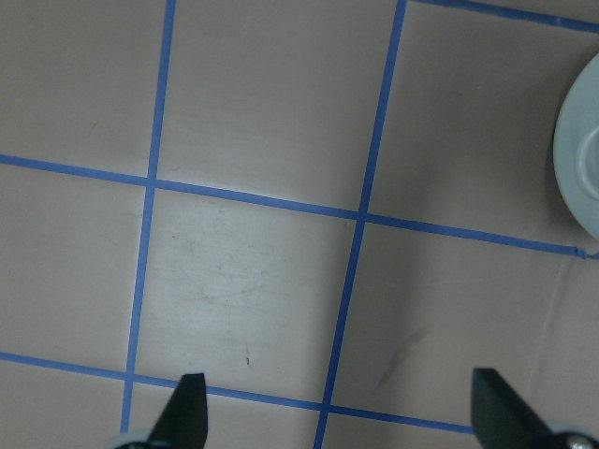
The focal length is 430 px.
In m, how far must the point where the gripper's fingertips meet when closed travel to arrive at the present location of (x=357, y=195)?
0.341

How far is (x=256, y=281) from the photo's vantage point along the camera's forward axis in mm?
503

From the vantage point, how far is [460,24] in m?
0.455

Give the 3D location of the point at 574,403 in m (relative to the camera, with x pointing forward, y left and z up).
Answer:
(0.524, -0.329, -0.219)

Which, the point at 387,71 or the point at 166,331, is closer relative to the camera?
the point at 387,71

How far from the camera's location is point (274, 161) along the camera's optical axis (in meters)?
0.480

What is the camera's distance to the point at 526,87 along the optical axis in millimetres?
464

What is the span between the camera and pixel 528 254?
494 mm

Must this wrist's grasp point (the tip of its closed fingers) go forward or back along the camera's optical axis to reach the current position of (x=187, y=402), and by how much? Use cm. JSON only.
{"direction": "back", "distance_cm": 3.4}

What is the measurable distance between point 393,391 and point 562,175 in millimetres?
309

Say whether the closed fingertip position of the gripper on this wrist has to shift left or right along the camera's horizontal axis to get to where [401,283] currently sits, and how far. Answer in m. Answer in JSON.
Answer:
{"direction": "right", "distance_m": 0.101}

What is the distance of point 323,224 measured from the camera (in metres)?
0.492

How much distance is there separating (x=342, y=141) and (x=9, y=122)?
368mm

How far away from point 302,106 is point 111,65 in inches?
8.29

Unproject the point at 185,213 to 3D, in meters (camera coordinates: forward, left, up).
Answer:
(0.492, 0.134, 0.011)

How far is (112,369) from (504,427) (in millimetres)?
508

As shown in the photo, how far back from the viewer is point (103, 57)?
18.31 inches

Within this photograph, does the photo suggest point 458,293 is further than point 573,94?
Yes

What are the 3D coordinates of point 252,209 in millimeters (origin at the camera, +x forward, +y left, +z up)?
(490, 58, 17)

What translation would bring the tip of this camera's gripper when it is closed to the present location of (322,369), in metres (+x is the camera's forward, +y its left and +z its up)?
(0.360, -0.011, -0.116)

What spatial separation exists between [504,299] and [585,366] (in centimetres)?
13.3

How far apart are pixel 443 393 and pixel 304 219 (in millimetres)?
271

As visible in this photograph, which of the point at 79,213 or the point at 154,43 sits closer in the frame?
the point at 154,43

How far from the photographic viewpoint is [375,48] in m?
0.459

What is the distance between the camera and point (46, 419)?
0.536 m
